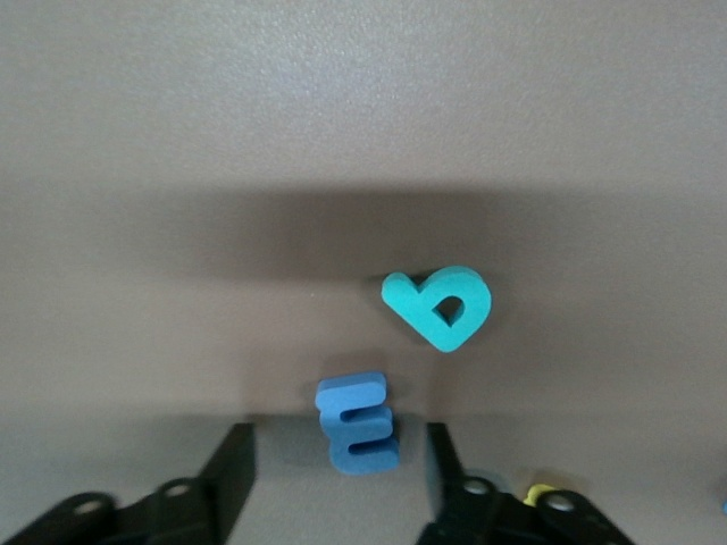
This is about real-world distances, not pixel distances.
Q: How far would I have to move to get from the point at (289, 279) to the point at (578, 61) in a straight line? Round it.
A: 11 cm
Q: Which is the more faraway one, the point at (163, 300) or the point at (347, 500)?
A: the point at (347, 500)
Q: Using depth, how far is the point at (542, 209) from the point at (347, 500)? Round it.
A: 13 cm
